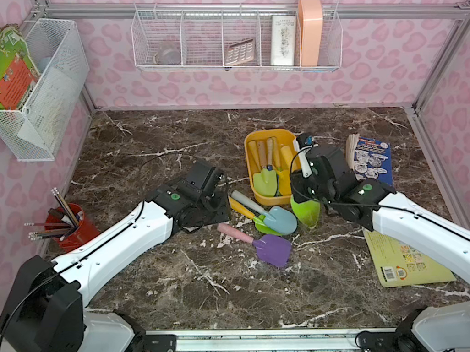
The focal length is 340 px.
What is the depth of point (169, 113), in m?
1.23
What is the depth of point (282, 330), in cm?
78.2
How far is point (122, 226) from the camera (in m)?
0.52
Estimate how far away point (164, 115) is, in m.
1.22
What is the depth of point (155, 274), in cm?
86.5
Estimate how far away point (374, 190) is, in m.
0.60
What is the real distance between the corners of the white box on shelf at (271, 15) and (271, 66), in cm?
13.8
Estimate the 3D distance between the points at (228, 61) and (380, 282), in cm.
68.6
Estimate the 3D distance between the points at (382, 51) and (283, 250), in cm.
70.4
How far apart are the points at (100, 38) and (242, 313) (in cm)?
87.9
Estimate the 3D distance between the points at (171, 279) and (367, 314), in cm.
47.6
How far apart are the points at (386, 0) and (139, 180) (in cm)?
89.2
